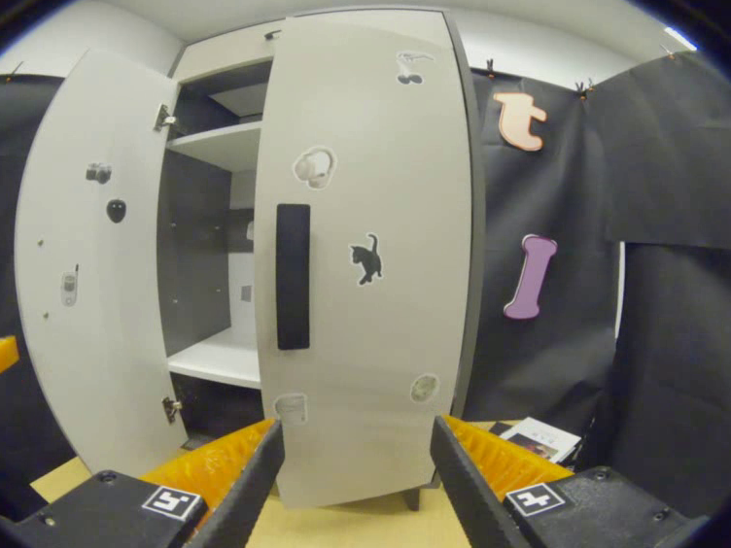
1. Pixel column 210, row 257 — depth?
24.3 inches
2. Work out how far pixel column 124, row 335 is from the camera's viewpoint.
14.1 inches
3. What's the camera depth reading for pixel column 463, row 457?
3.9 inches
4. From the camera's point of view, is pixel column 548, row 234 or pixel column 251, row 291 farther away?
Pixel column 548, row 234
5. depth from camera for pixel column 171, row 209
18.5 inches
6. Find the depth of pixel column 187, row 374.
18.1 inches
